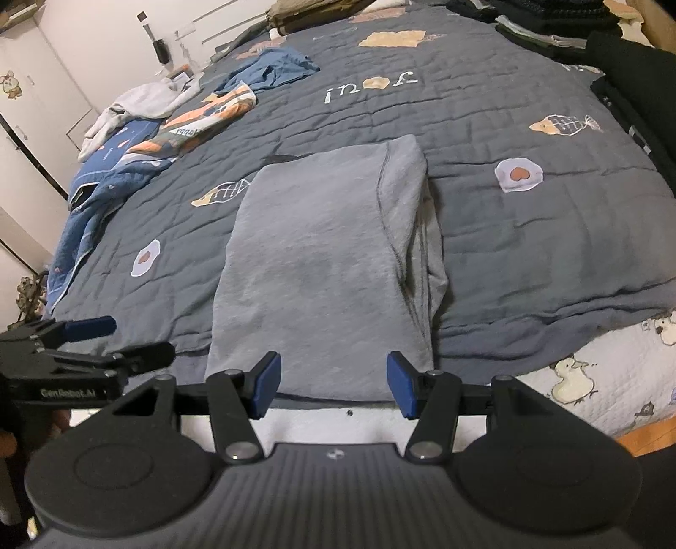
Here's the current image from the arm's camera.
(1) In terms of depth, which comes first from the camera: pixel (353, 302) or pixel (262, 522)? Answer in JSON.
Solution: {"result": "pixel (262, 522)"}
(2) Depth order question: does pixel (528, 169) come after pixel (204, 128) going away from the camera? Answer in JSON.
Solution: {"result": false}
(3) For this image, determine the depth of pixel (103, 304). (in centimeters) No need to be exact. Answer in JSON.
Solution: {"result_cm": 43}
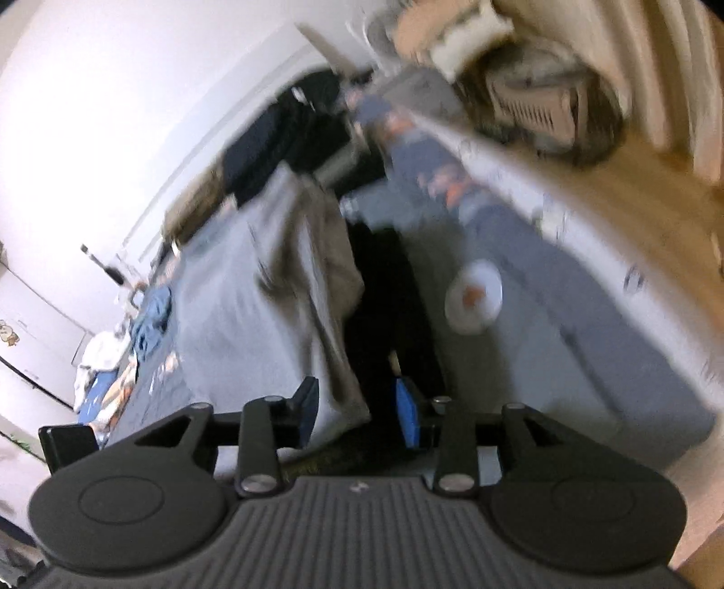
(4) In terms of depth, which comes first from the camera: pixel (326, 83) or pixel (507, 121)? Answer in JSON.
Solution: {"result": "pixel (507, 121)"}
(5) Depth order question: does pixel (542, 67) come after pixel (116, 81) going away from the camera? Answer in JSON.
Solution: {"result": false}
(6) For this image, determine the depth of pixel (192, 62). (in centimeters) No need to be exact. Answer in JSON.
Solution: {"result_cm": 127}
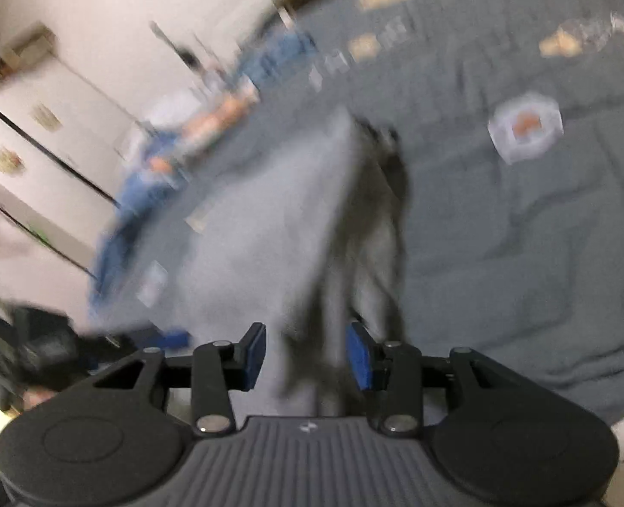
(7) In terms of depth, which comes first from the camera: pixel (81, 207) or pixel (393, 155)? Answer in JSON.
Solution: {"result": "pixel (393, 155)"}
(8) Depth order question: does pixel (465, 415) come after pixel (95, 221) going away from the camera? Answer in JSON.
Solution: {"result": false}
(9) For this image, determine the depth of pixel (117, 315). (in centimeters) No need to be exact. Answer in JSON.
Solution: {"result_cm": 58}
